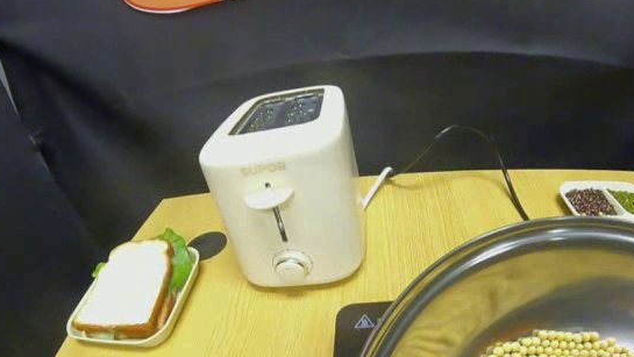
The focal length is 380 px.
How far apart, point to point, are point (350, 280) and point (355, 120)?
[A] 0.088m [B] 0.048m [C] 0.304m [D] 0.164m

[C] 0.304m

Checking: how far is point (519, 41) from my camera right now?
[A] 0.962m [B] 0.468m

[B] 0.468m

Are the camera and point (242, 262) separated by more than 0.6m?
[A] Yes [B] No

[B] No

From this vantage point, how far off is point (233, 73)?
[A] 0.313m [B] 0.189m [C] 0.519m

[C] 0.519m

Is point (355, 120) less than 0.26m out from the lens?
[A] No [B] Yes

[A] No

